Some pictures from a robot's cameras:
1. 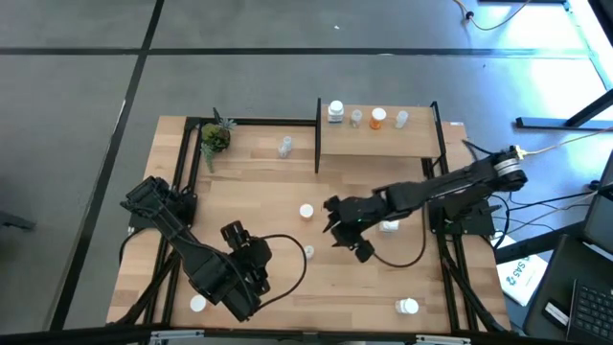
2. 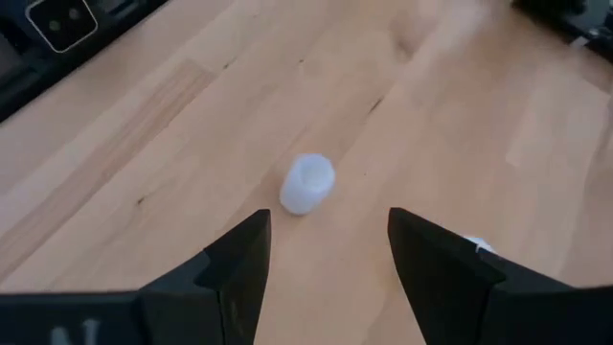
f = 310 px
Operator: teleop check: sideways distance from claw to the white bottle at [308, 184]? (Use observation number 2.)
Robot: left 0.9 cm
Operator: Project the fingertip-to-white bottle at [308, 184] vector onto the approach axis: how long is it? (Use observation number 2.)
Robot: roughly 10.0 cm
